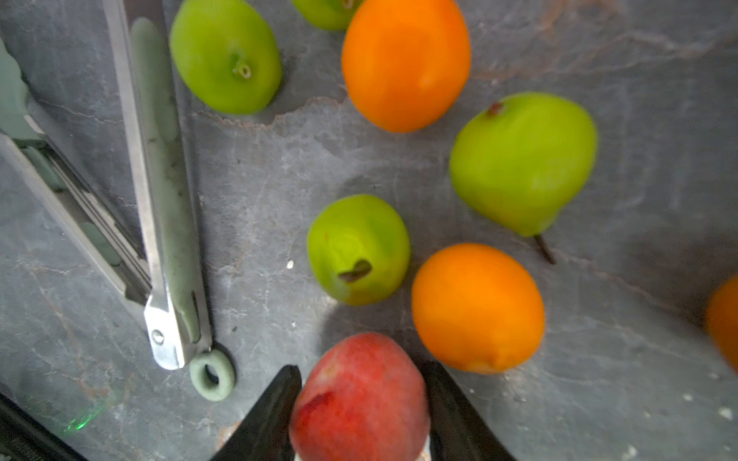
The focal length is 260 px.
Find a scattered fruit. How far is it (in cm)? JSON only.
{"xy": [406, 60], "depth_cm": 5.9}
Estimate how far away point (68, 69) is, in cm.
12.7
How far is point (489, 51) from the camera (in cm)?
7.8
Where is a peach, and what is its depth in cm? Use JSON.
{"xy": [359, 412], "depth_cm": 6.8}
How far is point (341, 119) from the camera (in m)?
0.09
